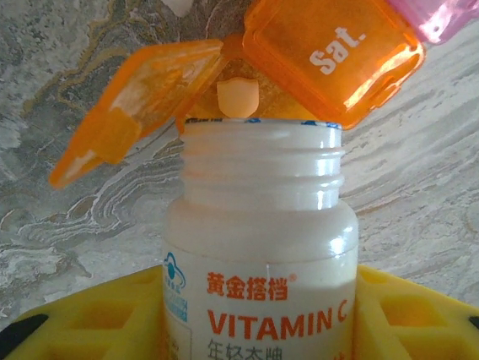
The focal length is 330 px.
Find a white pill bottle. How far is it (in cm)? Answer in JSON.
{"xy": [261, 232], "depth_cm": 6.2}
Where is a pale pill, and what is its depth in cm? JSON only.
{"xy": [239, 97], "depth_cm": 9.0}
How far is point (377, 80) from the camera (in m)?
0.081
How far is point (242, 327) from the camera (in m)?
0.062
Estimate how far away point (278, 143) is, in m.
0.064
